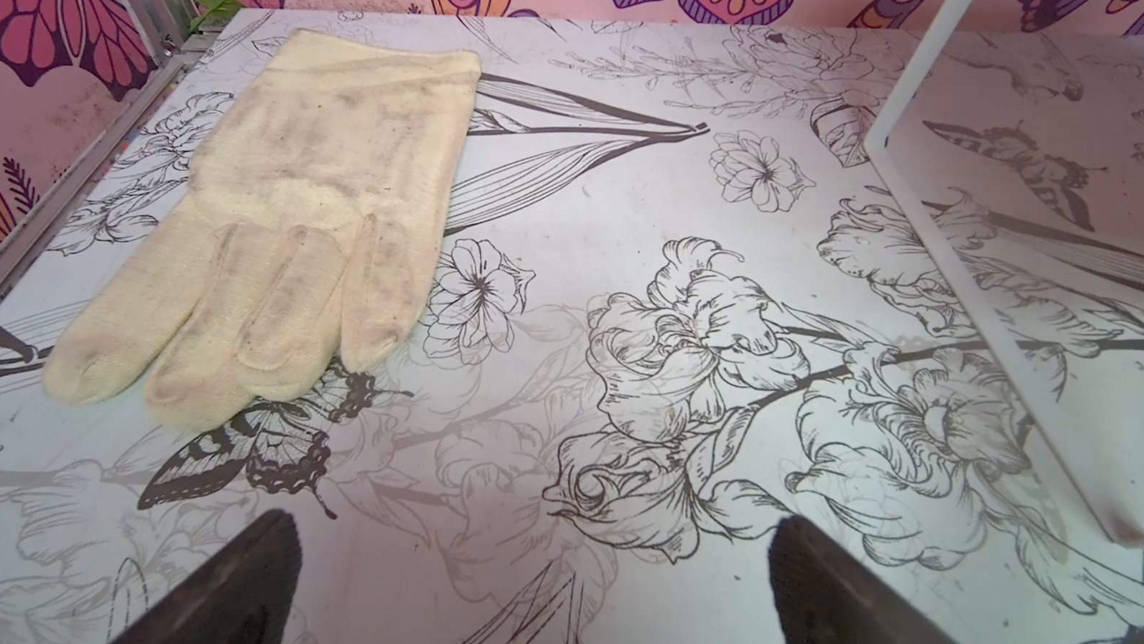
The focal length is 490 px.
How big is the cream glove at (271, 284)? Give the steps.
Physical span ≈ 24.5 cm
Endpoints: (169, 425), (440, 53)
Span in the image = √((440 - 169)² + (425 - 53)²) = 460 px
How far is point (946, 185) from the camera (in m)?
0.27
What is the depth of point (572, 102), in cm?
31.2
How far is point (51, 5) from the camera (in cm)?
31.8
